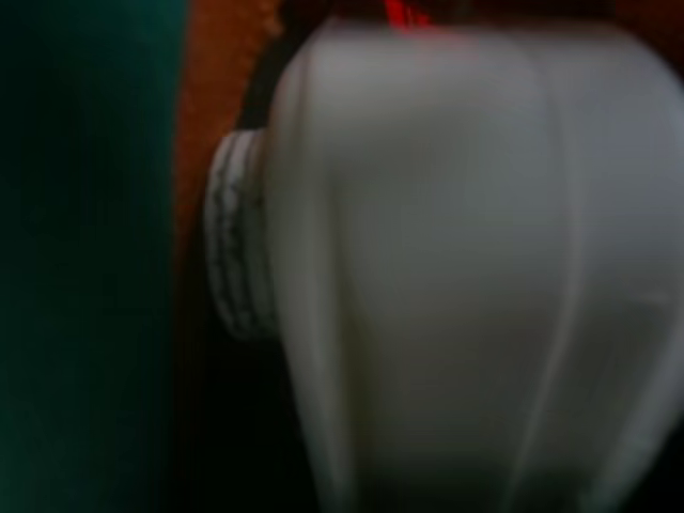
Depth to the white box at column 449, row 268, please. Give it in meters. 0.051 meters
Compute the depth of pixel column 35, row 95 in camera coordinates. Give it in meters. 0.042 meters
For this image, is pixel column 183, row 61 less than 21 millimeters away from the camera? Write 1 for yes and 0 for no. 0
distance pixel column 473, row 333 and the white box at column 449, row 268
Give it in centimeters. 0.9 centimeters
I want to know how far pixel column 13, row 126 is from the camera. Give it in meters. 0.042 meters
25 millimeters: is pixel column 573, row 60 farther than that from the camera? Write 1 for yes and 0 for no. 1
